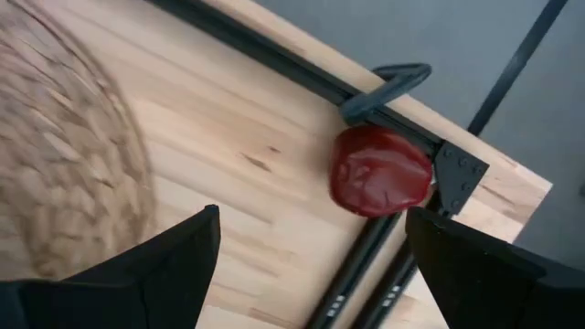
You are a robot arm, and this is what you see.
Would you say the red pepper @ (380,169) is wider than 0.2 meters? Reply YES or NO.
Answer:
NO.
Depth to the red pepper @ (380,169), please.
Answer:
0.236 meters.
